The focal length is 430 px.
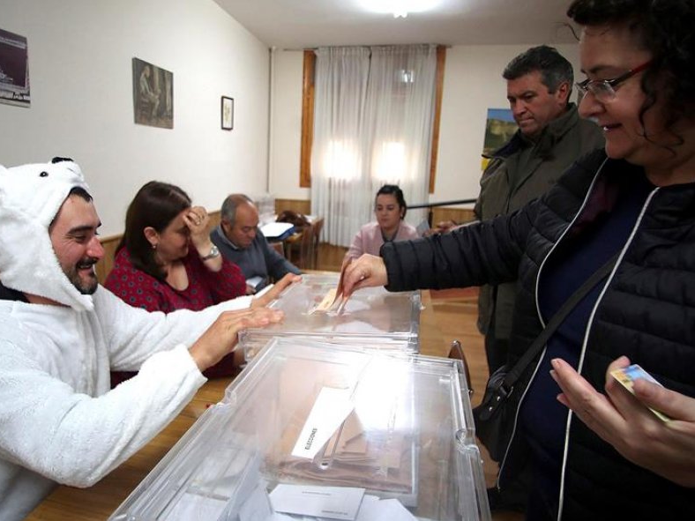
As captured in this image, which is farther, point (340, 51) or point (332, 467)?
point (340, 51)

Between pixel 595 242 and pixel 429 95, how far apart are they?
462 centimetres

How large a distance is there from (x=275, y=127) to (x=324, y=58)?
1.02 meters

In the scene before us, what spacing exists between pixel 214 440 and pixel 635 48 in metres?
0.90

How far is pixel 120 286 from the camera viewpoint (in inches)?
63.3

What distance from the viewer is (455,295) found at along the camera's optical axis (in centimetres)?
467

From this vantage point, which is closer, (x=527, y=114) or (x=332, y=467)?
(x=332, y=467)

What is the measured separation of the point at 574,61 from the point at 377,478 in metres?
5.31

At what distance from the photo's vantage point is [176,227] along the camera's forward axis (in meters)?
1.79

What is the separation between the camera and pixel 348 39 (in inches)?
185

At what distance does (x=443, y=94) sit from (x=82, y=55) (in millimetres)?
3840

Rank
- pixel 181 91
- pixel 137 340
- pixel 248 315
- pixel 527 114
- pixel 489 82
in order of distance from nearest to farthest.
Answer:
pixel 248 315
pixel 137 340
pixel 527 114
pixel 181 91
pixel 489 82

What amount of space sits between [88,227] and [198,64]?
295 cm

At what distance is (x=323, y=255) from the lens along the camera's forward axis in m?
5.66

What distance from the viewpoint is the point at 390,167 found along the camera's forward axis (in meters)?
5.24

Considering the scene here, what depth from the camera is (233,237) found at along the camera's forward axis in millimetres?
2497

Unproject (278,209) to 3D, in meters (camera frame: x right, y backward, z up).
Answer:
(-0.93, -5.72, 0.68)

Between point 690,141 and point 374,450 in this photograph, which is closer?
point 690,141

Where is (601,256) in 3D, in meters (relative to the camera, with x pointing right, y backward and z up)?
(0.45, -0.77, 0.01)

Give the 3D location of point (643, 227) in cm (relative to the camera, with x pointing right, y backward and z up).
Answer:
(47, -69, 5)

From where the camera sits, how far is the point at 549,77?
171cm

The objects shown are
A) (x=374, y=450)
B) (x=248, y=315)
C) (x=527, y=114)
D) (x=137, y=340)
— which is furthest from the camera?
(x=527, y=114)

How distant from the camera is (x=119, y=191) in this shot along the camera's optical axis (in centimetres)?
271
